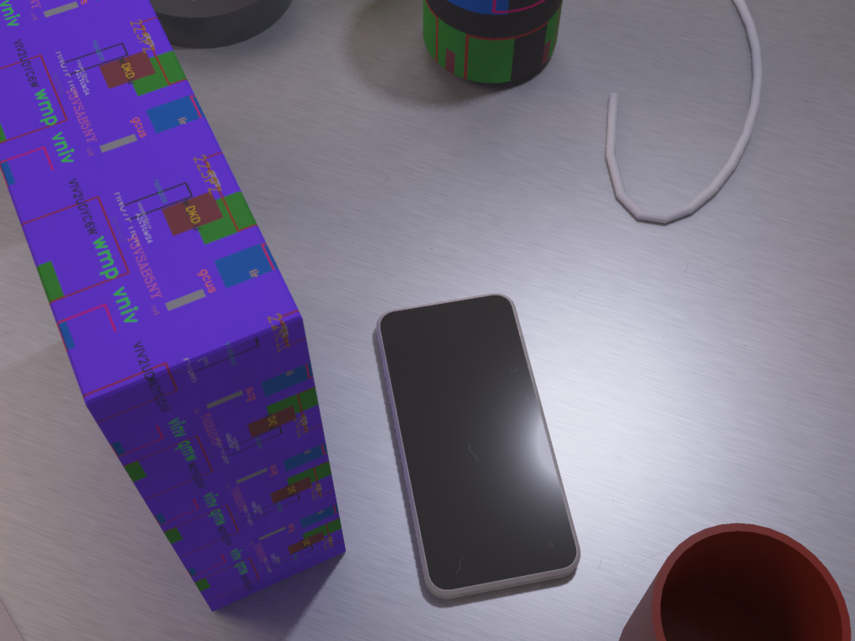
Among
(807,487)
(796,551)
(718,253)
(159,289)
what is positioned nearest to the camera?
(159,289)

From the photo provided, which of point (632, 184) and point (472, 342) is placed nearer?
point (472, 342)

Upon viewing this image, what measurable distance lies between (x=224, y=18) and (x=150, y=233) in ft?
1.066

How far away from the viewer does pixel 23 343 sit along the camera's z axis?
538 millimetres

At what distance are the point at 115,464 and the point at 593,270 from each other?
246mm

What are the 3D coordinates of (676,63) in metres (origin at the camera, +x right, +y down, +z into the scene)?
(0.139, -0.143, 0.627)

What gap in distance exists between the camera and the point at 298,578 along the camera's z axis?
483 mm

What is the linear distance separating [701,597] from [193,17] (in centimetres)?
39.4

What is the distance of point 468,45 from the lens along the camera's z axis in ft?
1.933

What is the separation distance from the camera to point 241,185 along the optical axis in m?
0.584

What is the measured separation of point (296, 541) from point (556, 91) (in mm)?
297

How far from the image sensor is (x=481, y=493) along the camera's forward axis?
0.494 meters

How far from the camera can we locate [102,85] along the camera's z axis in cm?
34.8

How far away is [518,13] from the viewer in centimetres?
56.8

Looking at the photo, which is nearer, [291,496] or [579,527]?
[291,496]

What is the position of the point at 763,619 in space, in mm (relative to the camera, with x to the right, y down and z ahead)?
(138, 123, 463)

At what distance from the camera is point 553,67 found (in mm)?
625
